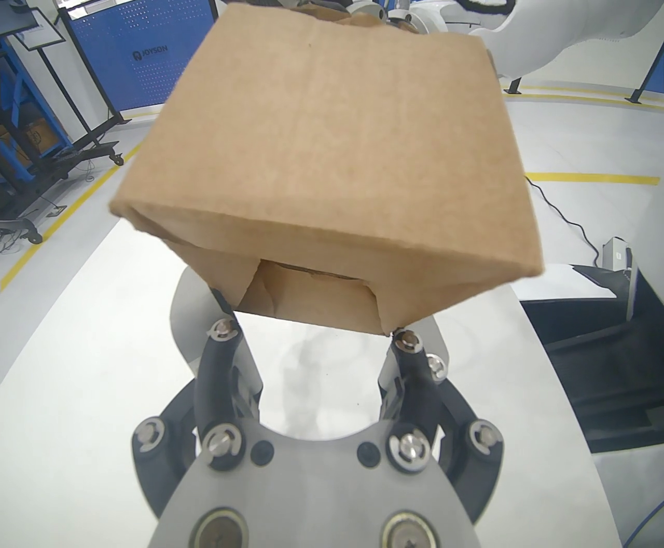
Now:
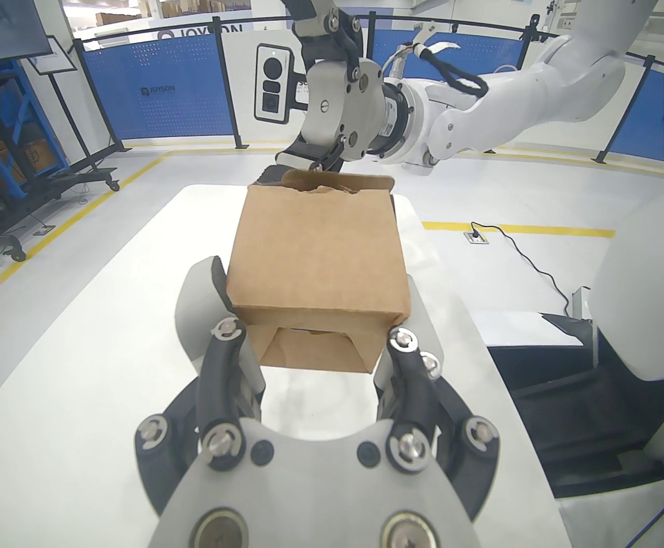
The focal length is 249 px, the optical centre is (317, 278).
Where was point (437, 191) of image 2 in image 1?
hidden
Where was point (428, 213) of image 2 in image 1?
hidden
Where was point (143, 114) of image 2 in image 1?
[138, 81]
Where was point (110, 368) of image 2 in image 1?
[119, 335]
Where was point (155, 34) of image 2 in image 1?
out of view
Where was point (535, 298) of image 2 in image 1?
[563, 251]
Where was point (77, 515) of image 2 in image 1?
[93, 482]
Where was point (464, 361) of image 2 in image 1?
[493, 314]
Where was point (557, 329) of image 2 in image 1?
[589, 281]
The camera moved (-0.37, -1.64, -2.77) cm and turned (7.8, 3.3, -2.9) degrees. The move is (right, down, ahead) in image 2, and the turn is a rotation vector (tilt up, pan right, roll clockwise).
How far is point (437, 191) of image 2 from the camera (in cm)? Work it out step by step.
In image 1: hidden, so can't triangulate
Depth ~ 203.2 cm
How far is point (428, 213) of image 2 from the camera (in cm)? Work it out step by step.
In image 1: hidden, so can't triangulate
Depth ~ 178.7 cm
